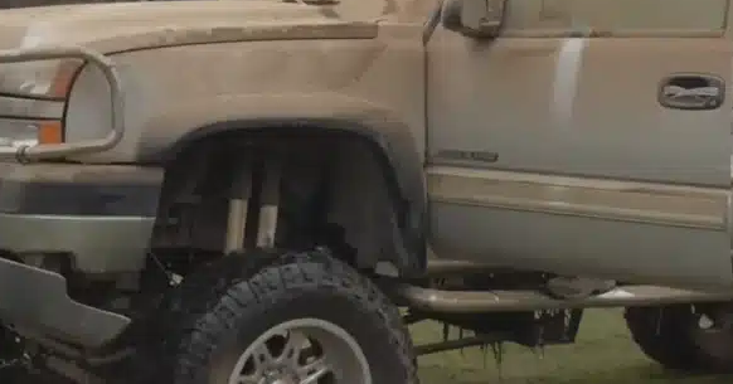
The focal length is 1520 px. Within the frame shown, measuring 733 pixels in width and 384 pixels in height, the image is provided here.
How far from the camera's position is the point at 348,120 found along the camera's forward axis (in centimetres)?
475

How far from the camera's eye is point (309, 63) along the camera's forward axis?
473 centimetres

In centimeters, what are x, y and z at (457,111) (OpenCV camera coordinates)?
(30, -26, 499)

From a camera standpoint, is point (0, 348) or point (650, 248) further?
point (0, 348)

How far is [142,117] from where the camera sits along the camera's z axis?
4426 millimetres

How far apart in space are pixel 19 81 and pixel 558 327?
219 cm

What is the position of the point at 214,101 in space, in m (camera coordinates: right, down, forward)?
(-0.45, -0.27, 4.51)

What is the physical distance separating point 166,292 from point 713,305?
272 centimetres

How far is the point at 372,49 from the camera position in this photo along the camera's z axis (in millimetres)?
4903

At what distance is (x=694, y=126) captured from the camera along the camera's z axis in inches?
180

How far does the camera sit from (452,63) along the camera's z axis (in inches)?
197

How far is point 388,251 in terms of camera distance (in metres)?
5.00

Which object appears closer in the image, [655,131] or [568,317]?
[655,131]

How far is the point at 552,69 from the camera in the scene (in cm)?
485

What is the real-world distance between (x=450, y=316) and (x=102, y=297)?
1.31 m

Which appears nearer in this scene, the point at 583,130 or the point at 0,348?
the point at 583,130

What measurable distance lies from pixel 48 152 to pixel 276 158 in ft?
2.65

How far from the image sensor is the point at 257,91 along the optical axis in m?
4.61

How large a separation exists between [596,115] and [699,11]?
0.45 m

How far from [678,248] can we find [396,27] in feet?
3.89

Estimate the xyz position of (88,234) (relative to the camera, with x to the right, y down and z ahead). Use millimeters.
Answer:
(-794, 122, 4396)
